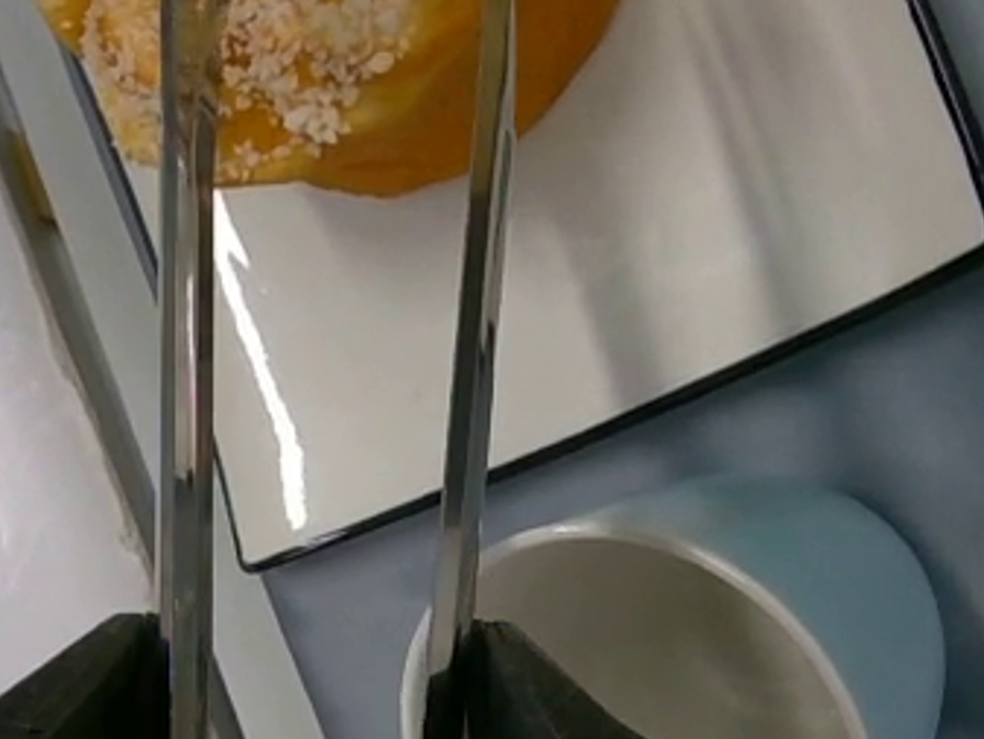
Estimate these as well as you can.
Looking at this frame, how far are the fingertips from the white plate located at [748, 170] (centimeters)? 15.6 cm
